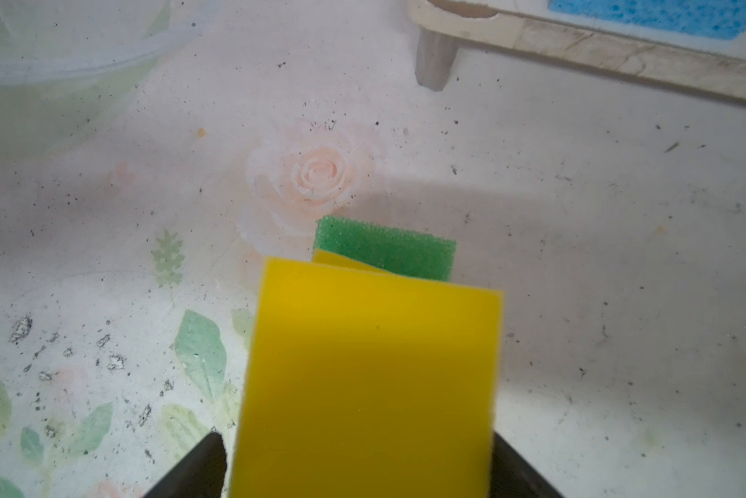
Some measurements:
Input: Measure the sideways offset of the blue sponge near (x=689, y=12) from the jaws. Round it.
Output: Right: 14cm.
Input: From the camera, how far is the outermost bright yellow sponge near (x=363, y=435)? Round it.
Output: Around 8cm.
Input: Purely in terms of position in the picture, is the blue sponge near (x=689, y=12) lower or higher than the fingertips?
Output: Higher.
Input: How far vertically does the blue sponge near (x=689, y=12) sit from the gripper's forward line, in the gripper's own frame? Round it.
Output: Up: 12cm.
